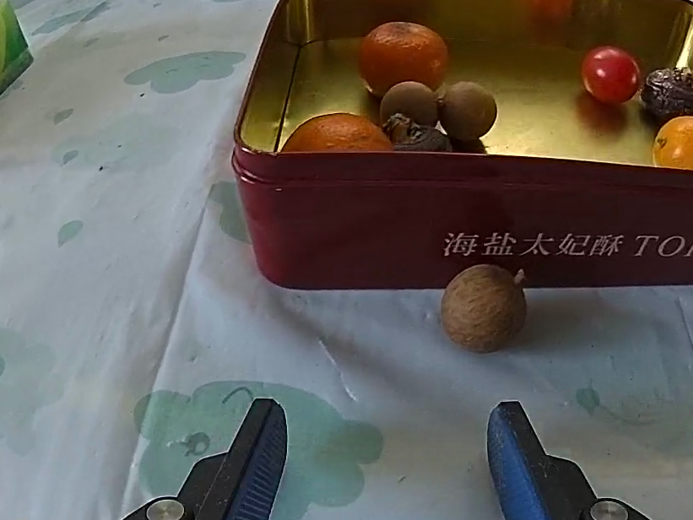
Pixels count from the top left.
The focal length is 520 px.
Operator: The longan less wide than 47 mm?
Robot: yes
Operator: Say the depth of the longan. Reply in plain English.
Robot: The camera is 136 mm from the longan.
